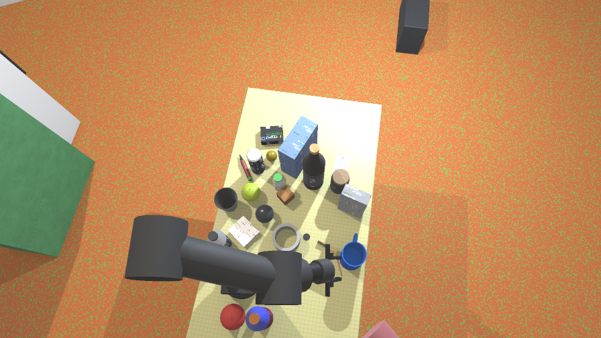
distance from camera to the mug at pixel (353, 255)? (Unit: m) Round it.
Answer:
The depth of the mug at pixel (353, 255) is 1.3 meters.
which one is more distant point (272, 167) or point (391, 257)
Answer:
Of the two, point (272, 167) and point (391, 257), the farther is point (391, 257).
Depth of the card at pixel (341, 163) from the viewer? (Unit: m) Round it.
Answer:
The card at pixel (341, 163) is at a depth of 1.5 meters.
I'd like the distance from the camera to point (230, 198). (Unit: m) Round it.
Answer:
The depth of point (230, 198) is 1.4 meters.
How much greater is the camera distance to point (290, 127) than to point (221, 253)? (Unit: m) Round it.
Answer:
The depth gap between point (221, 253) and the farther point (290, 127) is 0.8 meters.
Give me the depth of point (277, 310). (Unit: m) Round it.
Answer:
The photo places point (277, 310) at a depth of 1.3 meters.
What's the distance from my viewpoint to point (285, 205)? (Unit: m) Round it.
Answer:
In camera coordinates, point (285, 205) has a depth of 1.4 meters.
